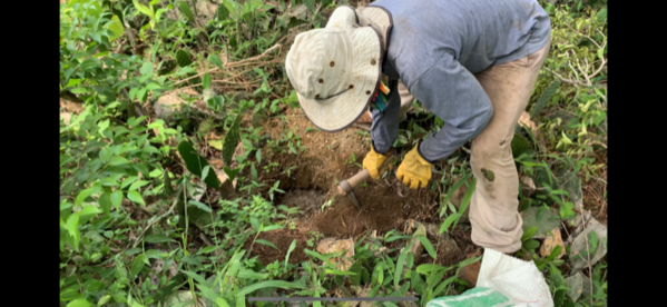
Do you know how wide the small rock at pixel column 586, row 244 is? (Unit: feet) 0.4 feet
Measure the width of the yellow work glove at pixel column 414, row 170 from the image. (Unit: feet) 0.4 feet
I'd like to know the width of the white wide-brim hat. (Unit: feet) 1.0 feet
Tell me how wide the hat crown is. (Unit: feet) 0.6 feet
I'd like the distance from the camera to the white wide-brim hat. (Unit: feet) 4.1 feet
